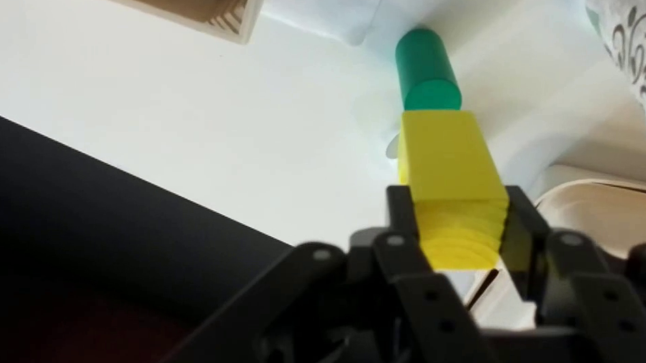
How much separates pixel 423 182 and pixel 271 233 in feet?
0.801

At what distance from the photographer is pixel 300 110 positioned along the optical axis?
1.034 feet

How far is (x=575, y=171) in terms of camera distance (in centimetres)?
31.9

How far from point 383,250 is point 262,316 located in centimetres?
3.6

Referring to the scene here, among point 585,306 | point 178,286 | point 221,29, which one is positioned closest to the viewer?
point 585,306

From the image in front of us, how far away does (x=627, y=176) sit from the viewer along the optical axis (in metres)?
0.338

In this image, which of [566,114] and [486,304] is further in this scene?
[486,304]

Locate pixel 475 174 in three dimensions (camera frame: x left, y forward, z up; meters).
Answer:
(-0.050, 0.161, 0.002)

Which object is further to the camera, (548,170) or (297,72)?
(548,170)

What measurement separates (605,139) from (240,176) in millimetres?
248

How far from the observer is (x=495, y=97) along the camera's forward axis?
30.2 centimetres

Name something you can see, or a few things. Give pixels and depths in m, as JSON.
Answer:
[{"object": "bright yellow block", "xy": [442, 152], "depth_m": 0.172}]

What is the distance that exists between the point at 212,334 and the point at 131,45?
24.1 centimetres

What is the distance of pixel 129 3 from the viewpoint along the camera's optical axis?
0.696ft

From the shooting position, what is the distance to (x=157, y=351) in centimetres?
82.5

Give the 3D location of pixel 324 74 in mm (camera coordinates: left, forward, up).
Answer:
(-1, 297, 64)

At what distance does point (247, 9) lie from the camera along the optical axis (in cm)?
21.0

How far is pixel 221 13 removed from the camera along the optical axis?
8.44 inches
